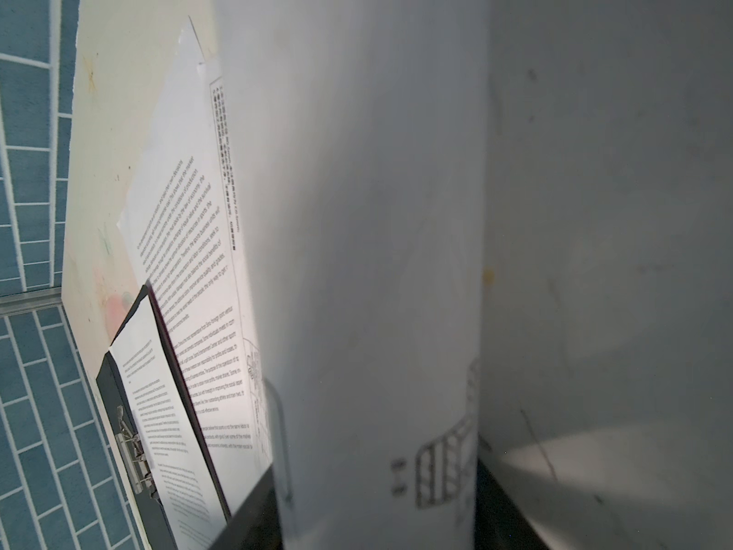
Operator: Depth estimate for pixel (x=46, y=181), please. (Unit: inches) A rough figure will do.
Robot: about 17 inches
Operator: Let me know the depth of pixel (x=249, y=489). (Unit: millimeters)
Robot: about 201 millimeters
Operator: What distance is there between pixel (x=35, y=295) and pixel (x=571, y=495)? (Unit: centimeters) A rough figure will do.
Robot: about 99 centimeters
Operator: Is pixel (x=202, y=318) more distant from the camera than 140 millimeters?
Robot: yes
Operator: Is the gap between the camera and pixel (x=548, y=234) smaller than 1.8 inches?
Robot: no
